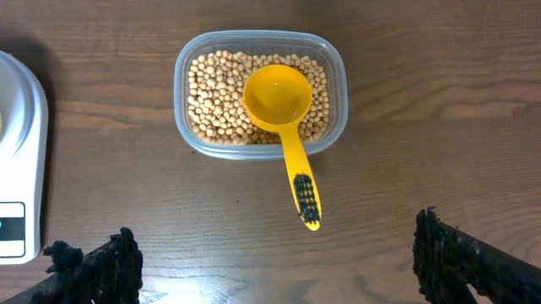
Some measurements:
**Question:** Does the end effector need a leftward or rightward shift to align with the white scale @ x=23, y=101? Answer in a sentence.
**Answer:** The white scale @ x=23, y=101 is positioned to the gripper's left.

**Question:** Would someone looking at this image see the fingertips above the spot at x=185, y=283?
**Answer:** Yes.

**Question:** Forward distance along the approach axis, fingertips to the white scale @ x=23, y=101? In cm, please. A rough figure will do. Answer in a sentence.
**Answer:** In the pointing direction, the distance still to close between the jaws and the white scale @ x=23, y=101 is 19 cm.

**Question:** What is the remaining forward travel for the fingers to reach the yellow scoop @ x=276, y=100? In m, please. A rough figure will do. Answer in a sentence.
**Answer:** Along the tool axis, the yellow scoop @ x=276, y=100 sits beyond the tool tip by 0.20 m.

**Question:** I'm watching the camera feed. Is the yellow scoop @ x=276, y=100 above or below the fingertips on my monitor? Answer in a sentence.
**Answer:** The yellow scoop @ x=276, y=100 appears above the fingertips in the camera image.

